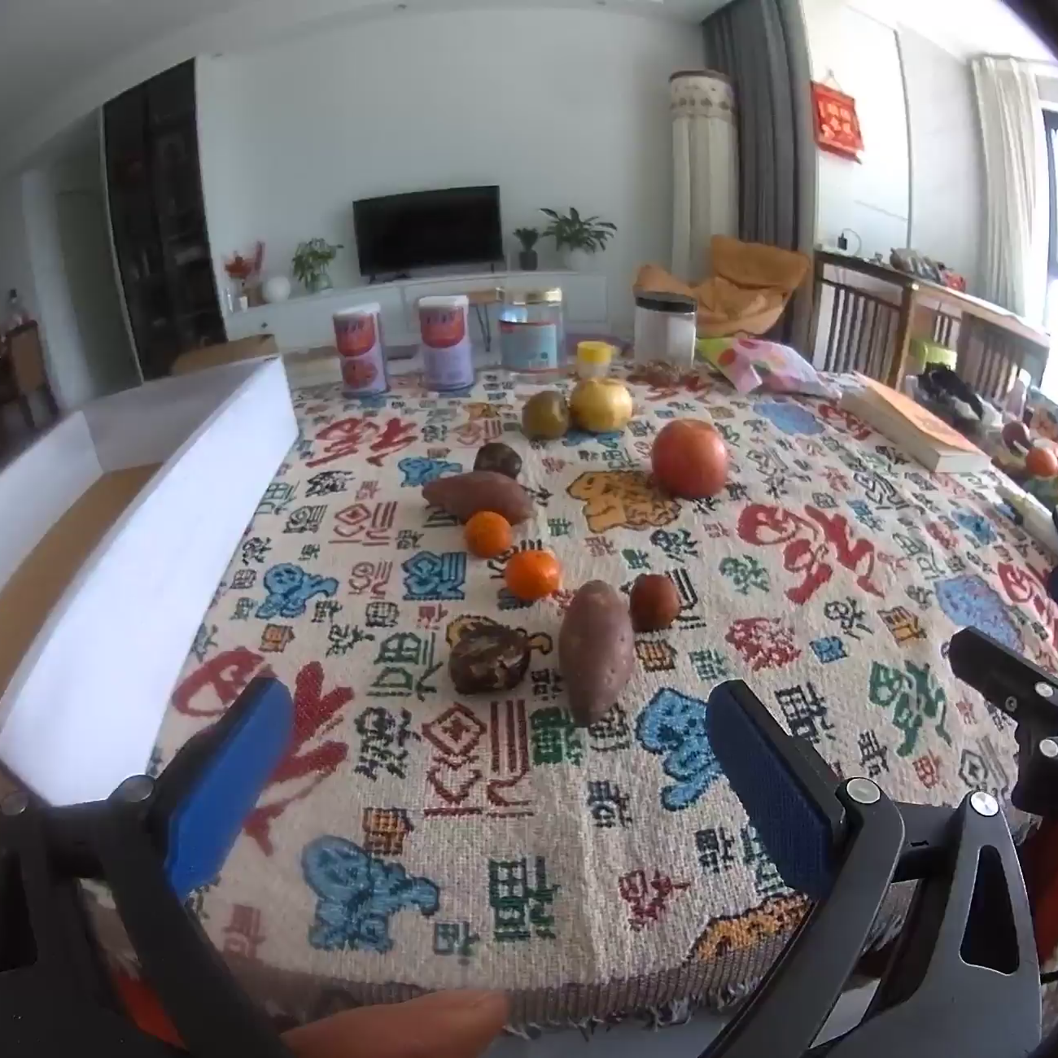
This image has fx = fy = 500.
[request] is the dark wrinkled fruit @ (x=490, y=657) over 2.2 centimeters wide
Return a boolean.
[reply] true
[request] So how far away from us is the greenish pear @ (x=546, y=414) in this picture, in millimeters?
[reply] about 465 millimeters
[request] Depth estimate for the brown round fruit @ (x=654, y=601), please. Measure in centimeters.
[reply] about 26.3 centimeters
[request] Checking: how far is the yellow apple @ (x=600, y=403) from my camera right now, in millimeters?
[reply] about 466 millimeters
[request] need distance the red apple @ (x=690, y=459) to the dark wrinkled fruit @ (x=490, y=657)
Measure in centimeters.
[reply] about 22.9 centimeters
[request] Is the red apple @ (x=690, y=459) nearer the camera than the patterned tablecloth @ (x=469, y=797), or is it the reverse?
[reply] the patterned tablecloth
